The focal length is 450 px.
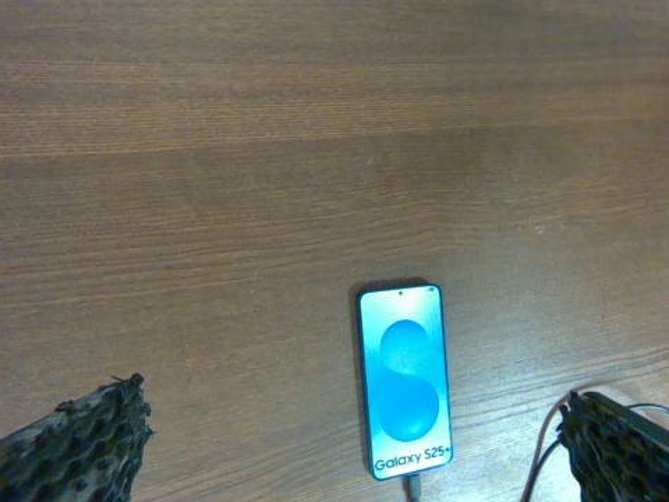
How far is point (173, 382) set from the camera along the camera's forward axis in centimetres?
33.9

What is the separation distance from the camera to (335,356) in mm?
370

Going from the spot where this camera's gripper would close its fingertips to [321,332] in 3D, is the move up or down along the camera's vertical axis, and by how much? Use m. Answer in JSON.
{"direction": "down", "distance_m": 0.032}

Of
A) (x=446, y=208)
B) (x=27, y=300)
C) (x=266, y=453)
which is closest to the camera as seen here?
(x=27, y=300)

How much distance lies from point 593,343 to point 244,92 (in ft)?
1.323

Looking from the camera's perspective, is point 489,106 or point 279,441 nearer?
point 279,441

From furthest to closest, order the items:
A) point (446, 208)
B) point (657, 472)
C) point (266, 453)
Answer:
point (446, 208) → point (266, 453) → point (657, 472)

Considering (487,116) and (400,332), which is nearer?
(400,332)

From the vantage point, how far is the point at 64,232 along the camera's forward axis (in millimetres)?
324

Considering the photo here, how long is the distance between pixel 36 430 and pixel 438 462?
36.9cm

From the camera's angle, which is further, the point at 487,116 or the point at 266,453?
the point at 487,116

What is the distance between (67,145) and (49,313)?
0.381 feet

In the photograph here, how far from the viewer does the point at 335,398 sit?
36.9cm

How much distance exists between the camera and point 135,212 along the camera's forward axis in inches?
13.22

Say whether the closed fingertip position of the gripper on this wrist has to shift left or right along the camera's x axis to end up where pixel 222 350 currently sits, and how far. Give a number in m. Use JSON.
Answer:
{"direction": "left", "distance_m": 0.090}

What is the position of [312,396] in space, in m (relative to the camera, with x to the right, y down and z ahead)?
(-0.017, 0.117, 0.364)

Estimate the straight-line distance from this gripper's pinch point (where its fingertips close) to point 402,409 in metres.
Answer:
0.300

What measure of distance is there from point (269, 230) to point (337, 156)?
0.083m

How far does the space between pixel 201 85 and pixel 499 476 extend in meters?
0.422

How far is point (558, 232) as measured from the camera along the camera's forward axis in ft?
1.413

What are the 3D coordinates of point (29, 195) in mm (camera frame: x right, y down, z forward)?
(-206, -37, 320)

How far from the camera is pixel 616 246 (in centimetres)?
44.9

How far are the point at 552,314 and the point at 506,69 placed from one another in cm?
24.0

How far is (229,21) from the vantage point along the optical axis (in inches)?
14.02

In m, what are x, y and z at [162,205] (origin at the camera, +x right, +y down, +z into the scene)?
(-0.126, -0.033, 0.341)

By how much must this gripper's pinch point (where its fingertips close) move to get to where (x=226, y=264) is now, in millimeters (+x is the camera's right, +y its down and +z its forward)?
(-87, -24, 256)

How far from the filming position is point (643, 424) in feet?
0.246
